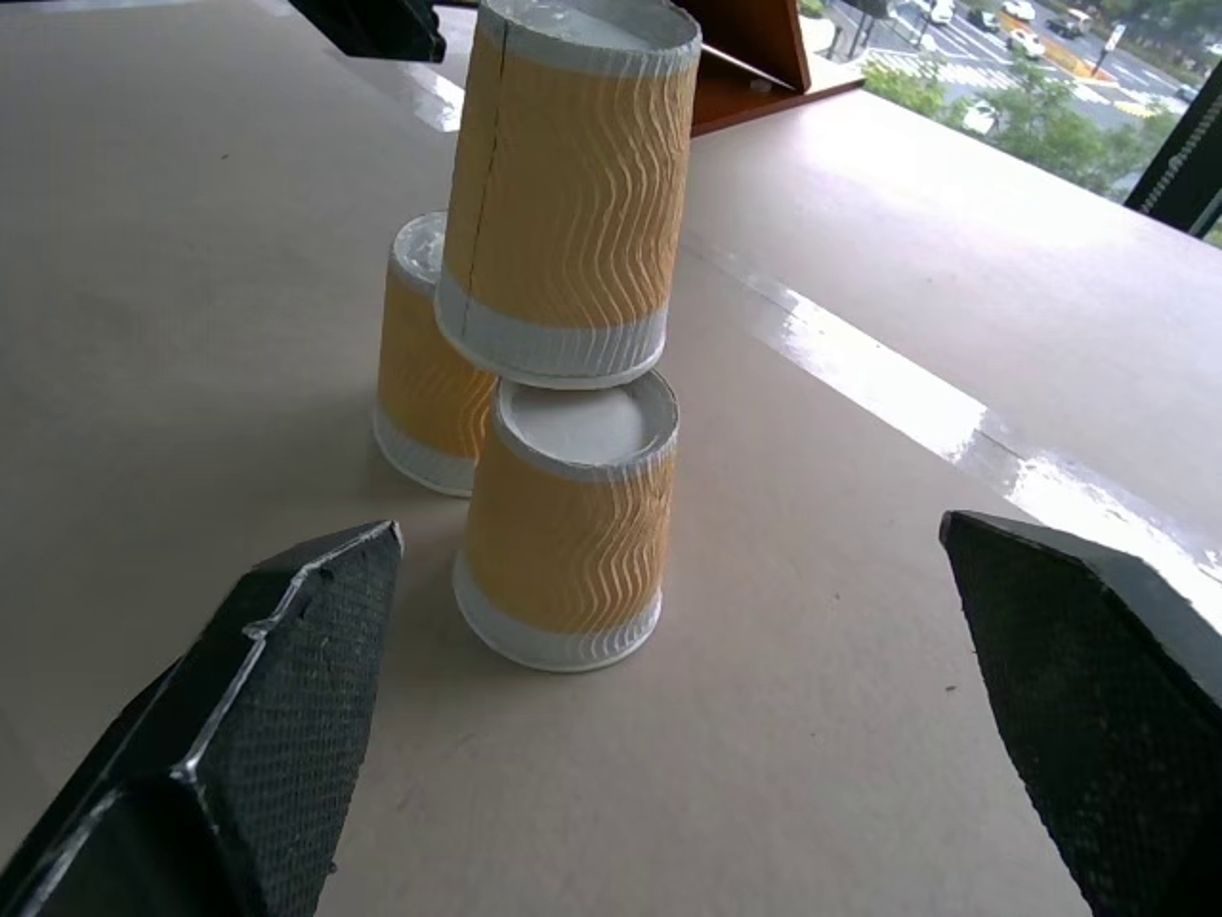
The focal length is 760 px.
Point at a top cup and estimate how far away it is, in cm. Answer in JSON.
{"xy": [569, 163], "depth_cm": 17.3}
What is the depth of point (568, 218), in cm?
17.8
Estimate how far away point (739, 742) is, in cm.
22.8
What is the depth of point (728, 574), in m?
0.273
